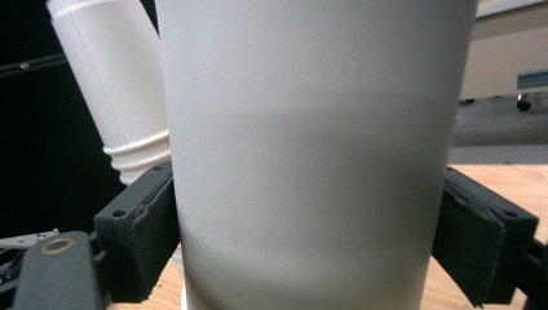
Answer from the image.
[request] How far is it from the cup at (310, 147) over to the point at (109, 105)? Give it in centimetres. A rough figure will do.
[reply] 21 cm
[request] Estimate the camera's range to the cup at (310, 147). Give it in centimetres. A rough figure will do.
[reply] 5 cm
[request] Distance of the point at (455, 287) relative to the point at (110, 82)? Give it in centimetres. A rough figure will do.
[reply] 37 cm
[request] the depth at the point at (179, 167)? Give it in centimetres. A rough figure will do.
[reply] 7 cm
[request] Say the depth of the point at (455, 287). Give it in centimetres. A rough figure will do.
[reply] 28 cm
